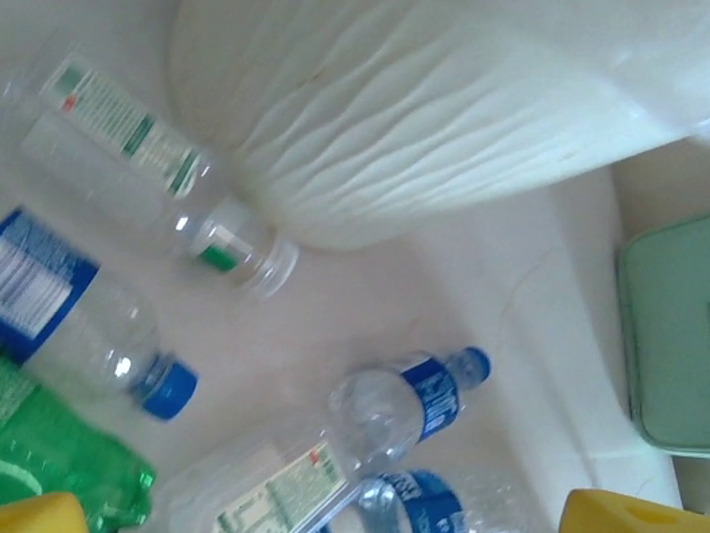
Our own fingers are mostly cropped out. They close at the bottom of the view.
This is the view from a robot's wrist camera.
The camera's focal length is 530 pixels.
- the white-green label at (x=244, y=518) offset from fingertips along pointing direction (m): 0.110
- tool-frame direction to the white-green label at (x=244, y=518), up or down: down
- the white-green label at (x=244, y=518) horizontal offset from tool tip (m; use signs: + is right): -0.034
